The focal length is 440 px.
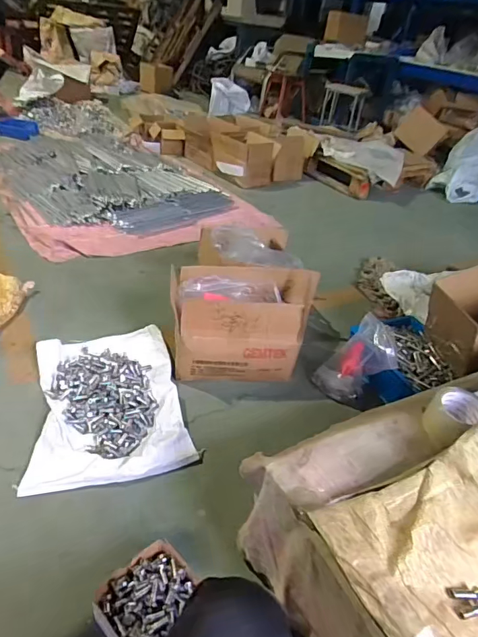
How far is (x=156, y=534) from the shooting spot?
0.924 m

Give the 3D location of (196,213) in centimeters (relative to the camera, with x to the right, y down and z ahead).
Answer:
(-23.4, -57.7, 240.8)

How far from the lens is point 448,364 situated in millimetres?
1315

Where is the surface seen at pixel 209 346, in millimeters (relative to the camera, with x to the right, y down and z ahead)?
(-84, 78, 1231)

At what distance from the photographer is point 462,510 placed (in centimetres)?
63.8

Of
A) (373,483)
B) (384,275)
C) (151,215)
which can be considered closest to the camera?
(373,483)

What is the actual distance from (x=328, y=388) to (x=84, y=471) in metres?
0.694

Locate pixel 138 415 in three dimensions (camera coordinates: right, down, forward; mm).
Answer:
(-260, 249, 1133)

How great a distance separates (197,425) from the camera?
3.669 feet

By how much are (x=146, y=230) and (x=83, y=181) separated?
0.548 m

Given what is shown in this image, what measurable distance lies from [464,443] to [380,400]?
2.188ft

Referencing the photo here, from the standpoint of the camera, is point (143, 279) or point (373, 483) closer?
point (373, 483)

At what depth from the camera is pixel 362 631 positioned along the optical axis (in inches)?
21.65

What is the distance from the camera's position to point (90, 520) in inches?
35.39

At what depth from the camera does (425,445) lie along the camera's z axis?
2.685 ft

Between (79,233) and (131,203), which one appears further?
(131,203)

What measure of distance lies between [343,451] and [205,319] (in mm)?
570

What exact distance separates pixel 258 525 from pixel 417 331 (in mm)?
959

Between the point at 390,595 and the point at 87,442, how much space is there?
2.518ft

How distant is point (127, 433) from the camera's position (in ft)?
3.556

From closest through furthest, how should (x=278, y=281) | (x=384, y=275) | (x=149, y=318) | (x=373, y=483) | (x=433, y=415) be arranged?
(x=373, y=483)
(x=433, y=415)
(x=278, y=281)
(x=149, y=318)
(x=384, y=275)

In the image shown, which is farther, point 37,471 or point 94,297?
point 94,297

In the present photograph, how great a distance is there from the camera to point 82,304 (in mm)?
1651
